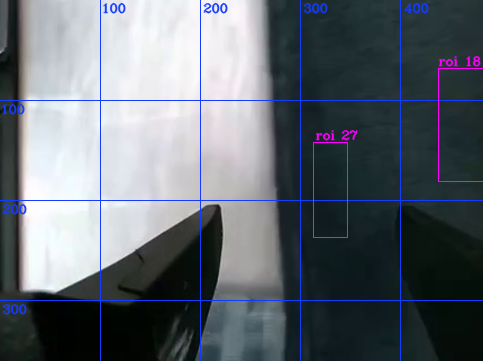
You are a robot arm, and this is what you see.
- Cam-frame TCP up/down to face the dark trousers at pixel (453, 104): Up
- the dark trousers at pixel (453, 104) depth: 0.141 metres
